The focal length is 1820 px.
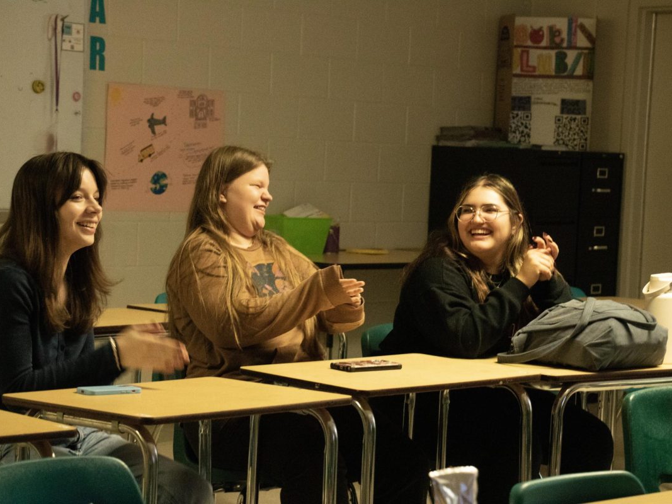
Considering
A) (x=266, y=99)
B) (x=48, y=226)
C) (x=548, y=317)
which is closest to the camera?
(x=48, y=226)

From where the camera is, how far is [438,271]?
5333 millimetres

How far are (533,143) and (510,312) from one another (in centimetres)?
526

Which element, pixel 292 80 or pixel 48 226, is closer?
pixel 48 226

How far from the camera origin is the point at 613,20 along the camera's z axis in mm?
10654

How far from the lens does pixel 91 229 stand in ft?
14.4

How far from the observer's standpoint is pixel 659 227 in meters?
10.7

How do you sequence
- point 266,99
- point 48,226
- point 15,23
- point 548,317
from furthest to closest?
point 266,99
point 15,23
point 548,317
point 48,226

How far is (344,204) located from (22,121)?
8.19 feet

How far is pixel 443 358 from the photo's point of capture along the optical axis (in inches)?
204

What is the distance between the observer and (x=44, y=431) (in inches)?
130

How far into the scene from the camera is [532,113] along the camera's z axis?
1043 cm

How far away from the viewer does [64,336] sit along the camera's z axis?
442 cm

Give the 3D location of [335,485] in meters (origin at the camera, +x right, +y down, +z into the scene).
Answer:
(0.00, 0.54, 4.21)

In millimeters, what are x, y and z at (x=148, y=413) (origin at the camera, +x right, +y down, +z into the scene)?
(-367, 317, 3573)

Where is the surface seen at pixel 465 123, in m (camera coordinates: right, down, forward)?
(0.76, -0.75, 10.67)

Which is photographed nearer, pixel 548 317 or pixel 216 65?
pixel 548 317

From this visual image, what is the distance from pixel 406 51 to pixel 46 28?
2869 millimetres

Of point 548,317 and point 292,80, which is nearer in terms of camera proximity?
point 548,317

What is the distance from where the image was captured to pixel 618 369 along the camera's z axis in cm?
499

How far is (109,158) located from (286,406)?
4632 millimetres

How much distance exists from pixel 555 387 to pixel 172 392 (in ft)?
4.51

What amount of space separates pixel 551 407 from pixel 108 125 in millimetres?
3285
